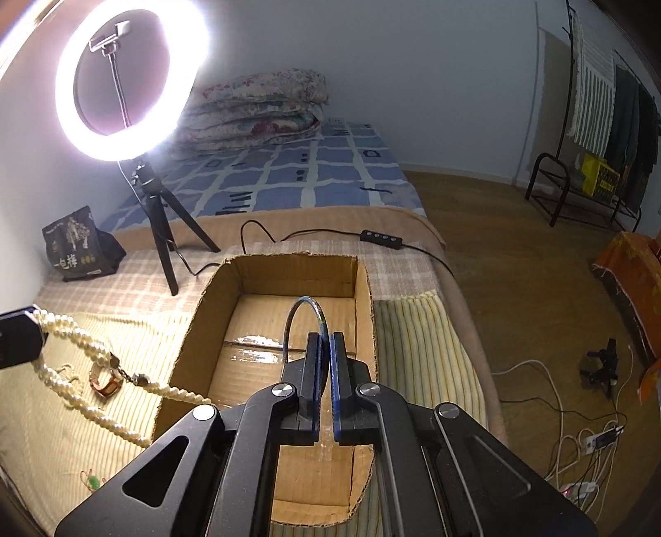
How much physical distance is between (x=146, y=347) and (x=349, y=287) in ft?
0.937

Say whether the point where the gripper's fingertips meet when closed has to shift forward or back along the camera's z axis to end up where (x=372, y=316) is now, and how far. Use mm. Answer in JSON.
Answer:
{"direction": "forward", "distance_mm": 95}

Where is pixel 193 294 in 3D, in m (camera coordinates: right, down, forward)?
(-0.198, 0.030, 0.345)

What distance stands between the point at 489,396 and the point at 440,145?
158.2cm

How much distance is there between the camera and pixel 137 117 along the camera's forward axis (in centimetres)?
21.0

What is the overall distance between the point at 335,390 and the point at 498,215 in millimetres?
1440

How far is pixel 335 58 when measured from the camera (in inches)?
40.36

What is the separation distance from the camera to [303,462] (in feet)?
0.588

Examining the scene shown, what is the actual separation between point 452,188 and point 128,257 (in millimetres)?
1558

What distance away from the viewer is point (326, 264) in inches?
11.59

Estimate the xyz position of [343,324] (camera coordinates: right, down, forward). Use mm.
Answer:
(21, 57, 289)

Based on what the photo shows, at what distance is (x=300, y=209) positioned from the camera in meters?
0.500

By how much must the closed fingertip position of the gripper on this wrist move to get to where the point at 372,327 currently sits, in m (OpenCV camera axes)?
(0.040, 0.010, 0.088)

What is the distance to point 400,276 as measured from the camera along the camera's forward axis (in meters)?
0.349

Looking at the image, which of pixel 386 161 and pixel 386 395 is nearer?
pixel 386 395

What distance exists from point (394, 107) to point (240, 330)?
1488 millimetres

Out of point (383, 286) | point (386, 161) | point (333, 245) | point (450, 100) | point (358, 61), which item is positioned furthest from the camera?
point (450, 100)

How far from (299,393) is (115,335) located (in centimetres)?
37.4

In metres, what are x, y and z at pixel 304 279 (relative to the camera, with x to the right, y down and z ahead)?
(-0.025, 0.006, 0.310)

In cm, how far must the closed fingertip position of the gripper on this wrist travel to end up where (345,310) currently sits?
17.6

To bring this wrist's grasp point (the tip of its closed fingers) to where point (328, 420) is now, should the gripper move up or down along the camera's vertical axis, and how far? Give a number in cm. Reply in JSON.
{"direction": "down", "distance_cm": 10.1}

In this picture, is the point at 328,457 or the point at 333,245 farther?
the point at 333,245

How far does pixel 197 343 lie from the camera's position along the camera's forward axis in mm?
230

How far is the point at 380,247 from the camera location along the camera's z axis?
0.401m

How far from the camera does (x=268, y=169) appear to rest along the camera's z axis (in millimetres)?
737

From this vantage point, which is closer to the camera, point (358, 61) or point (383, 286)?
point (383, 286)

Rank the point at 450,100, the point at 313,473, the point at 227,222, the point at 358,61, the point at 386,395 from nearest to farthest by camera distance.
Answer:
1. the point at 386,395
2. the point at 313,473
3. the point at 227,222
4. the point at 358,61
5. the point at 450,100
